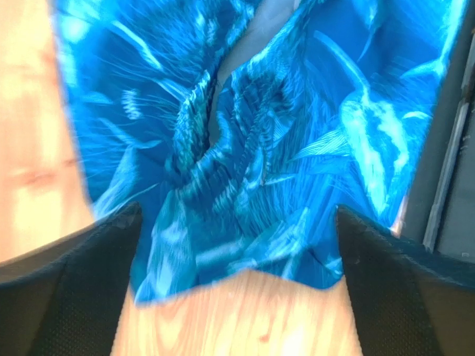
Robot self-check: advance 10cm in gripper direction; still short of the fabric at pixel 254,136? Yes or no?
no
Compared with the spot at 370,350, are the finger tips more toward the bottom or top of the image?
top
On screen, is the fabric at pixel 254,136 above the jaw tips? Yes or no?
yes
